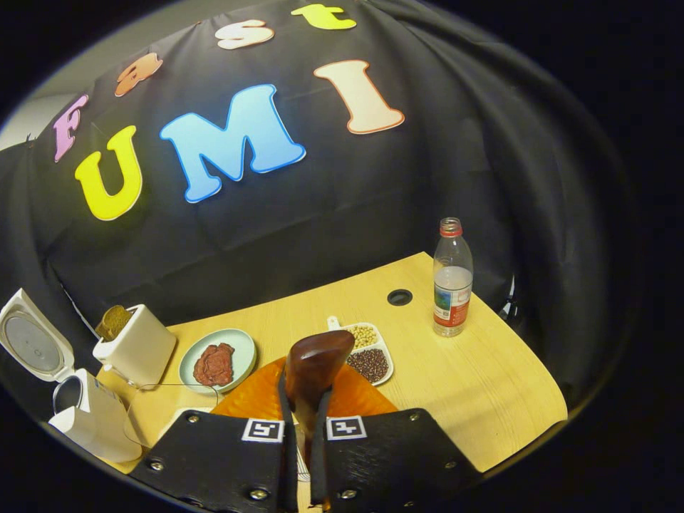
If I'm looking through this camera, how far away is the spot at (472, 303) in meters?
approximately 0.396 meters
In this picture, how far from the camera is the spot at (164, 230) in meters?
approximately 0.499 meters
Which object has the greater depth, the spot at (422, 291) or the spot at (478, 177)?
the spot at (478, 177)
